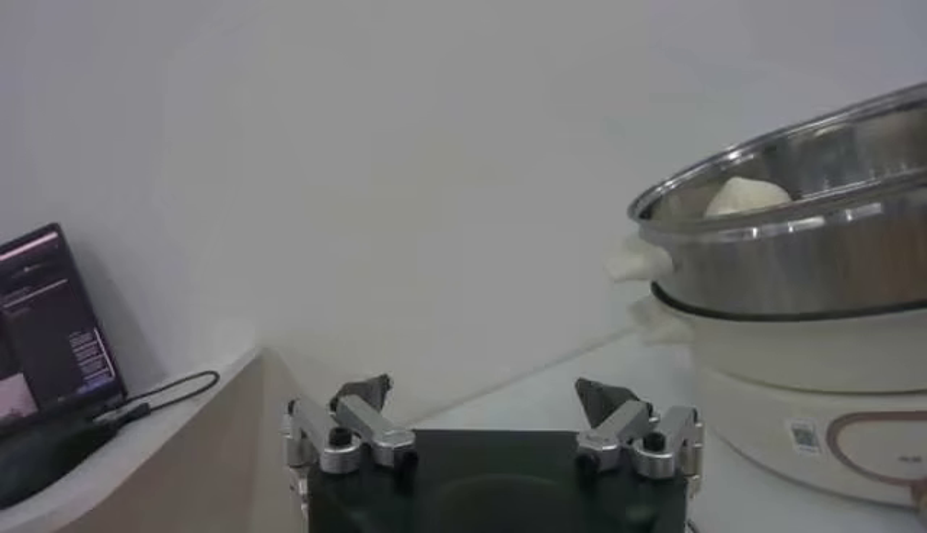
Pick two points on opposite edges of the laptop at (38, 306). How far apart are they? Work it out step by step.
True size ≈ 24.9 cm
Edge pixels: (22, 236), (64, 417)
Size in pixels = √((64 - 22)² + (417 - 236)²) = 186 px
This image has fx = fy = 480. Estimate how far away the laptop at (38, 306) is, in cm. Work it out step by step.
Distance from the camera = focal length · true size / size in pixels = 480 · 24.9 / 186 = 64.3 cm
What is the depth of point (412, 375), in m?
0.695
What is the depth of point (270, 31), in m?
0.610
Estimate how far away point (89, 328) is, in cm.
63.7
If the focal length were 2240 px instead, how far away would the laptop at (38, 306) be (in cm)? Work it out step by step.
Distance from the camera = focal length · true size / size in pixels = 2240 · 24.9 / 186 = 299.9 cm
